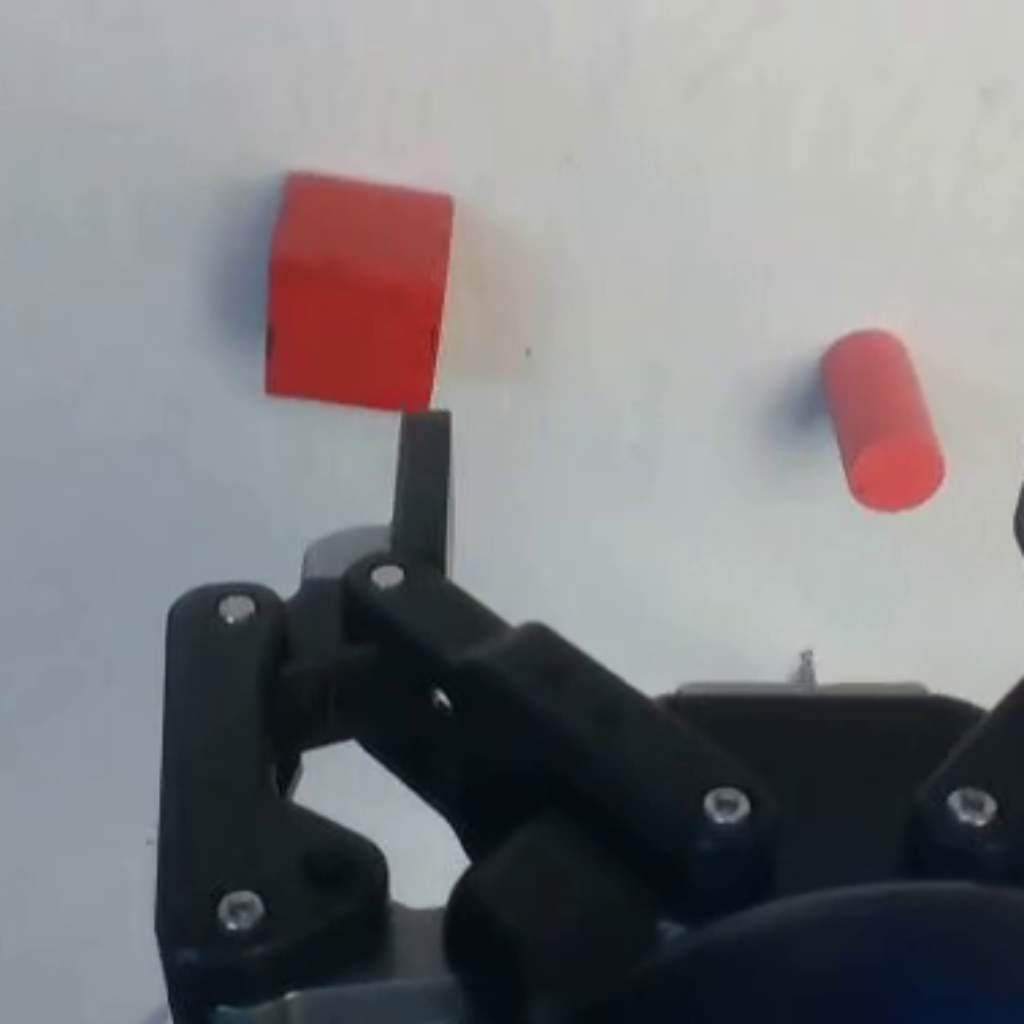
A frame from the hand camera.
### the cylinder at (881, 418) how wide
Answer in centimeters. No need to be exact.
3 cm

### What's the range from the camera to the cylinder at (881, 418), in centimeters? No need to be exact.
50 cm

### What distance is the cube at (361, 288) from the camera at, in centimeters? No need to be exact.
47 cm

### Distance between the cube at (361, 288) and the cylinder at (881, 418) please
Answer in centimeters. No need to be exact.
16 cm

